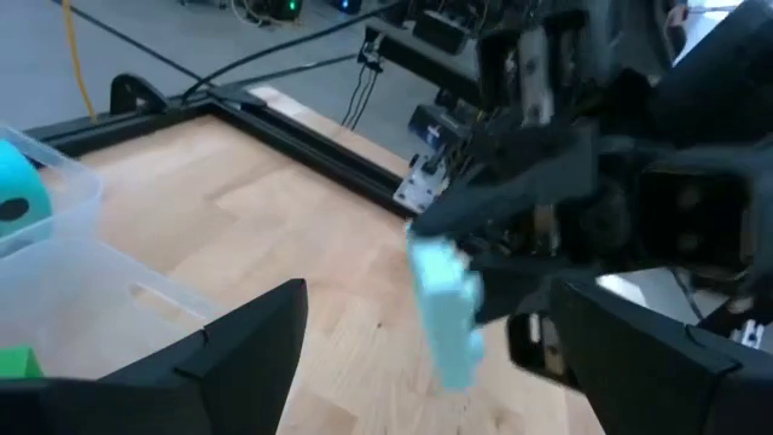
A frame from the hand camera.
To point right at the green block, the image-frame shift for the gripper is down.
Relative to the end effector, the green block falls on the left.
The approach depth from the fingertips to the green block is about 44 mm.
